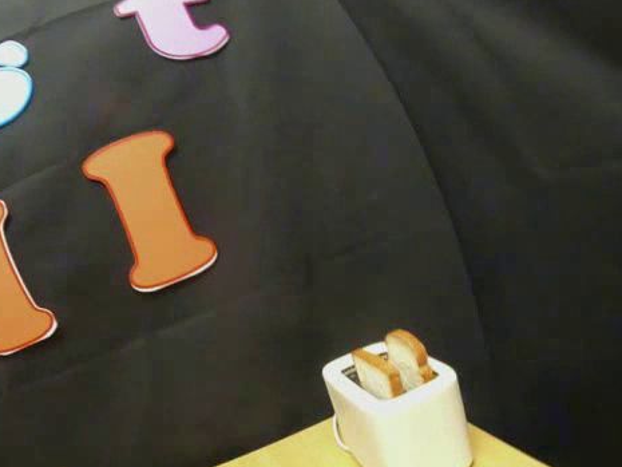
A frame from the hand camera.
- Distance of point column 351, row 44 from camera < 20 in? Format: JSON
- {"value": false}
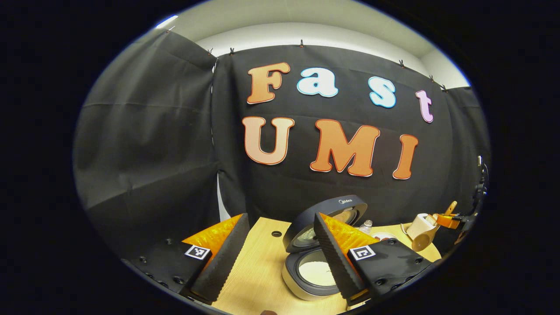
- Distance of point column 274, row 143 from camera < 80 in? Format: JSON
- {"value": true}
